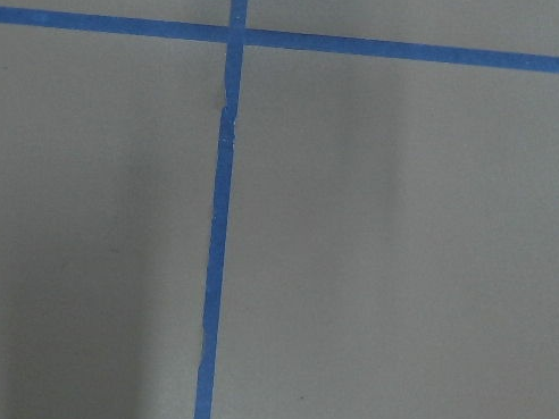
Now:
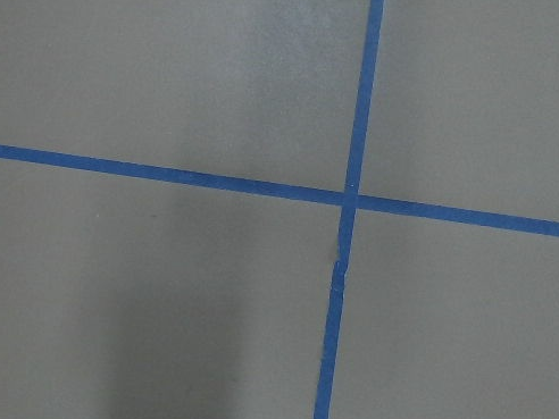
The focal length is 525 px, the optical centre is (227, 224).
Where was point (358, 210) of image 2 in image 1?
[246, 47]
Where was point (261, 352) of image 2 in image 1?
[144, 217]
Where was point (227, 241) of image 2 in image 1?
[96, 92]
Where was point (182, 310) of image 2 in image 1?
[48, 176]
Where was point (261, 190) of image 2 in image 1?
[132, 28]
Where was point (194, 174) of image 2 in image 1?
[50, 13]
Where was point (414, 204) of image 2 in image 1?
[310, 37]
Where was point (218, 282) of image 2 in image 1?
[88, 140]
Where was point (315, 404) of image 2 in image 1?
[207, 270]
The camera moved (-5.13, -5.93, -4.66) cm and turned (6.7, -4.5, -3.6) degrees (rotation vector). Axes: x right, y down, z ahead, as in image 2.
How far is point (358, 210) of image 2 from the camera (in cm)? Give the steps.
In image 1: (246, 47)
Lens distortion: small
With the camera's turn undone = (246, 47) rotated by (-6.7, 4.5, 3.6) degrees = (295, 115)
Shift in y = 115 - 210 = -95 px
Pixels from centre = 115 - 224 = -109 px
Depth = (focal length · move down - pixels from centre · move ahead) / shift = (525 · (-5.93) - (-109) · (-4.66)) / (-95) = (-3113.25 - 507.94) / (-95) = -3621.19 / (-95) = 38.1 cm
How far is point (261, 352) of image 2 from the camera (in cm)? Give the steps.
In image 1: (144, 217)
Lens distortion: small
With the camera's turn undone = (144, 217) rotated by (-6.7, 4.5, 3.6) degrees = (184, 274)
Shift in y = 274 - 352 = -78 px
Pixels from centre = 274 - 224 = 50 px
Depth = (focal length · move down - pixels from centre · move ahead) / shift = (525 · (-5.93) - 50 · (-4.66)) / (-78) = (-3113.25 - (-233)) / (-78) = -2880.25 / (-78) = 36.9 cm
